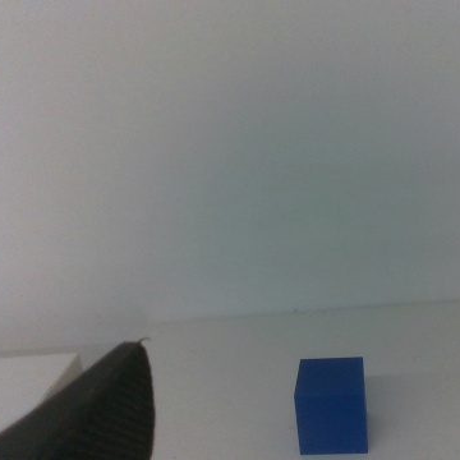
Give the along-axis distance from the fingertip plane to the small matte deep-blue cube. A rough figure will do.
roughly 10 inches
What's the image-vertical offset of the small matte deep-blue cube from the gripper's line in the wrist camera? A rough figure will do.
7 inches down
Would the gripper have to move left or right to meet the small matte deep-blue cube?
right
